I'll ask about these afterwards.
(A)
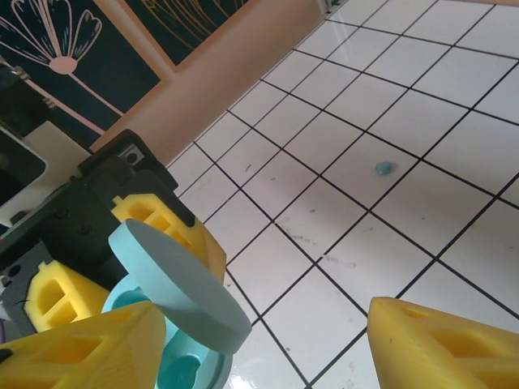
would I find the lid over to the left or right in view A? left
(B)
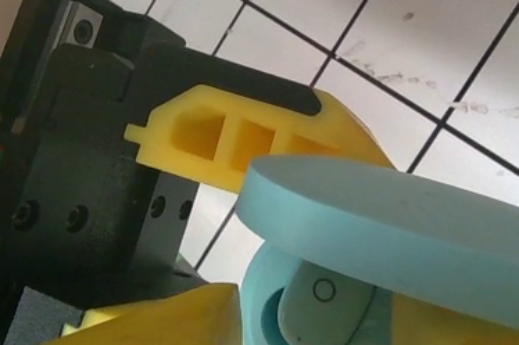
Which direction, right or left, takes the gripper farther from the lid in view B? left
